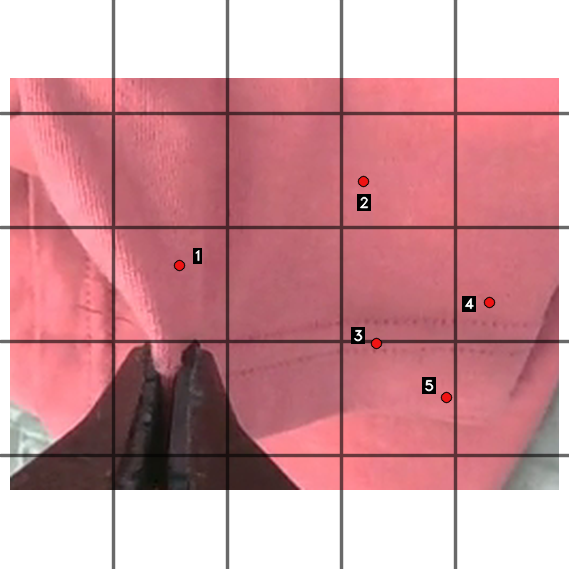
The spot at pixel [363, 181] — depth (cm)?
19 cm

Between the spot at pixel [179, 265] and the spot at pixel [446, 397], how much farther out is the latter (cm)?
5 cm

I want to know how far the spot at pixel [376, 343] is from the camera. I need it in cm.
20 cm

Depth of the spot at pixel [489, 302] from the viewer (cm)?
20 cm

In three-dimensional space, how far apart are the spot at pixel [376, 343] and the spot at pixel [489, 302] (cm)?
3 cm

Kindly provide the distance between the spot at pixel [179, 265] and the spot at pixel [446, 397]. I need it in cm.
8 cm

